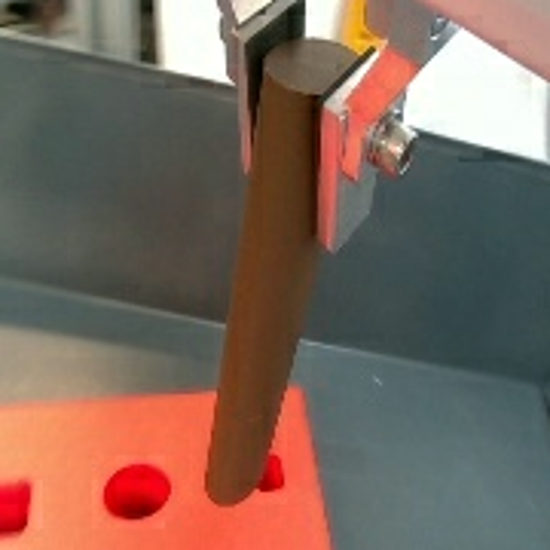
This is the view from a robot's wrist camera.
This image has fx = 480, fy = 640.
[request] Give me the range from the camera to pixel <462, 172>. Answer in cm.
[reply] 36.2cm.
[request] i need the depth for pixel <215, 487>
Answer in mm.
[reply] 212mm.
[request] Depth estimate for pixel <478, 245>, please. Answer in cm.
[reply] 38.4cm.
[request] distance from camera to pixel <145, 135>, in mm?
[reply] 358mm.
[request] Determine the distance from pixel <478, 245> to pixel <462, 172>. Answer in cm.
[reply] 5.2cm.
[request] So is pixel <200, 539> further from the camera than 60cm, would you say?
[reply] No.
